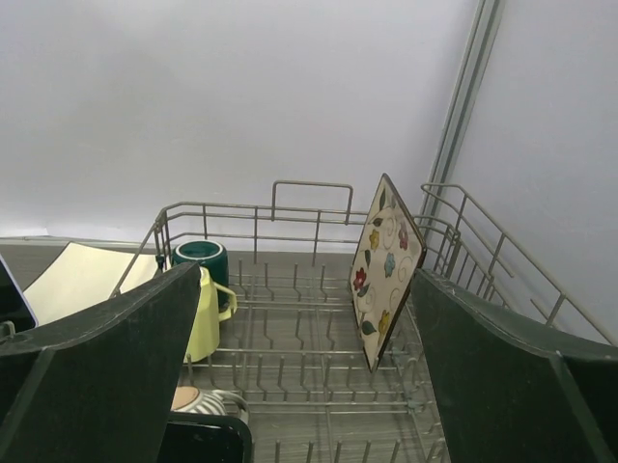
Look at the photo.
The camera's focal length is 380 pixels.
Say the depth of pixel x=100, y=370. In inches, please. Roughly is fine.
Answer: 3 inches
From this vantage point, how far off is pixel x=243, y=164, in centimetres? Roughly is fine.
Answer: 74 centimetres
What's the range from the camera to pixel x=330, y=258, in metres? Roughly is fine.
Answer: 0.80 metres
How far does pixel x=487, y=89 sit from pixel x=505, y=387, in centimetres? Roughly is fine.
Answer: 67 centimetres
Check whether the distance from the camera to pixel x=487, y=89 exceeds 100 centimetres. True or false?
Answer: false
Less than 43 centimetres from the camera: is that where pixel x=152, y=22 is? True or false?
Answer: false
